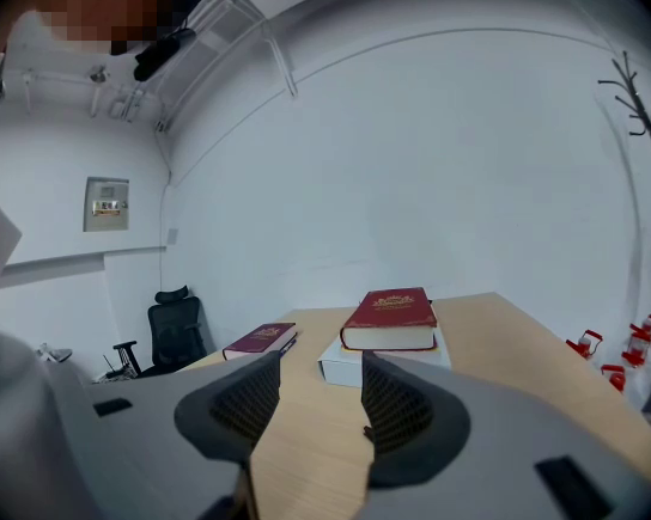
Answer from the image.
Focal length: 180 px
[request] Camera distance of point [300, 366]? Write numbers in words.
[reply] seventeen inches
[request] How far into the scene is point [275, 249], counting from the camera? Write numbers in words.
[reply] forty inches
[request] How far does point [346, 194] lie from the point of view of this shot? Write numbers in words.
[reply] thirty-two inches
